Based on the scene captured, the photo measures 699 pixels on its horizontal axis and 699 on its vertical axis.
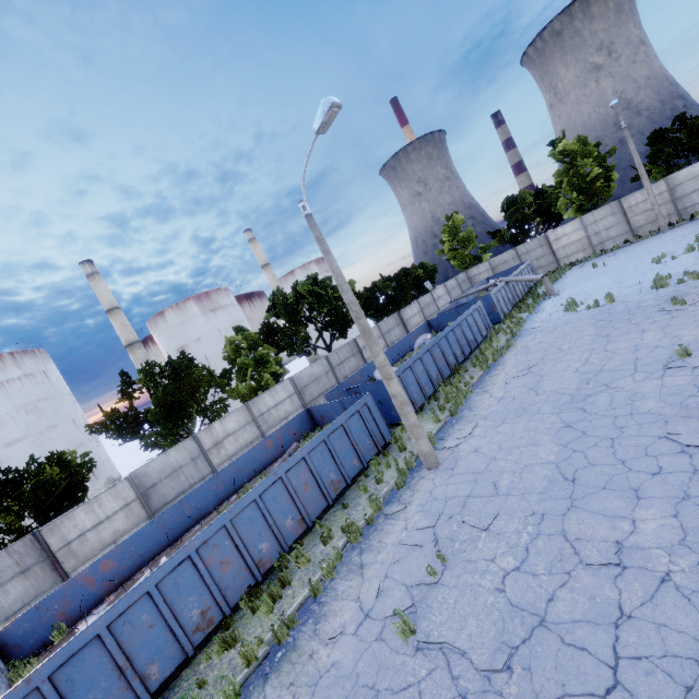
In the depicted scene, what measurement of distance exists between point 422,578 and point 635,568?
143 inches

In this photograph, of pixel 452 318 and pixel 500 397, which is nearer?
pixel 500 397

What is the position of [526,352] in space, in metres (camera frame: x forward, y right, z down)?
(16.66, 8.46, 0.13)

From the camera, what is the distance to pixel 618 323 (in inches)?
576

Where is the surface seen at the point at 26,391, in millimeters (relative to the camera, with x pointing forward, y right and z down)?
(34906, -32234, 4200)

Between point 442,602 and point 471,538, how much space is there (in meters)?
1.54

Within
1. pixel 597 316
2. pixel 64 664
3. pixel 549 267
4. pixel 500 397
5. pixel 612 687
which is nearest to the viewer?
pixel 612 687

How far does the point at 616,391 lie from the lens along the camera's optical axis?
10102mm

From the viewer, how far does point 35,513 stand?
1538cm

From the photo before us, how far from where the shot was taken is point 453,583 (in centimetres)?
664

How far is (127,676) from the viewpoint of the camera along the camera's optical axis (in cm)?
712

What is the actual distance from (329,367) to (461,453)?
40.1 feet

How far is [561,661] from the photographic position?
4.76 metres

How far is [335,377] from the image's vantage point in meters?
22.1

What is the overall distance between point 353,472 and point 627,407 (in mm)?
8338

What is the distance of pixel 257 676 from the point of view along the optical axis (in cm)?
684

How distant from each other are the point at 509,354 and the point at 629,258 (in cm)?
1509

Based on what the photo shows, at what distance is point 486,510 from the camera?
8102 millimetres

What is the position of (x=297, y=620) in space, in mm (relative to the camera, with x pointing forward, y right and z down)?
(7586, -1126, 5891)

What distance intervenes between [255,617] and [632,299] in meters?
19.7

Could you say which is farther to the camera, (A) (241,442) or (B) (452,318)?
(B) (452,318)

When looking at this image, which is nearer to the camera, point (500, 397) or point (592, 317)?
point (500, 397)

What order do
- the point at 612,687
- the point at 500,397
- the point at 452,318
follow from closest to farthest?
the point at 612,687
the point at 500,397
the point at 452,318
